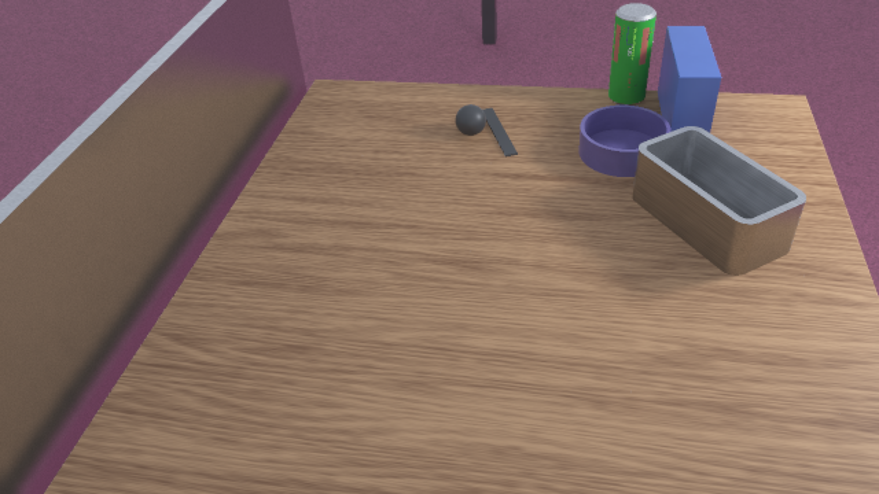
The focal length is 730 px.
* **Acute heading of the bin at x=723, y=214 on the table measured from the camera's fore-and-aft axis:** 24°
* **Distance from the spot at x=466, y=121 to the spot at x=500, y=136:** 5 centimeters
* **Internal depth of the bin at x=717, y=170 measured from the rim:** 6 centimeters
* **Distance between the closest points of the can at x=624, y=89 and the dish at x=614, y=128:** 6 centimeters
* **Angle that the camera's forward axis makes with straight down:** 49°
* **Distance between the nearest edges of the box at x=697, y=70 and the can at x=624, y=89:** 2 centimeters
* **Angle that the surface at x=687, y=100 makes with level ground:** 90°
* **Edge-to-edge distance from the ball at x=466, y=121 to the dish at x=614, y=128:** 13 centimeters
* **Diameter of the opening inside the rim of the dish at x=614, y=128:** 10 centimeters
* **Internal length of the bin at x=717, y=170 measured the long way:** 16 centimeters
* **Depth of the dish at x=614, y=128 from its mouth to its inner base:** 3 centimeters
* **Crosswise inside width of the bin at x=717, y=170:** 8 centimeters
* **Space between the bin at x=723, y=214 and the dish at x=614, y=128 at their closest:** 2 centimeters
